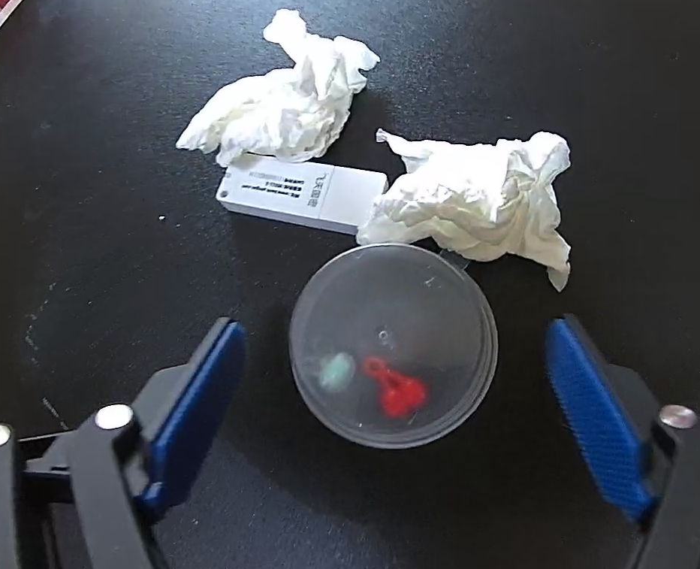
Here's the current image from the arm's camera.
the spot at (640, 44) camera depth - 14.7 centimetres
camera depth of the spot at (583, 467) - 11.7 centimetres
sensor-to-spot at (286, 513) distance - 13.1 centimetres
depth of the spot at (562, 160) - 11.1 centimetres
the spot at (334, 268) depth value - 12.2 centimetres
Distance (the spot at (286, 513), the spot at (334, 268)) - 7.8 centimetres
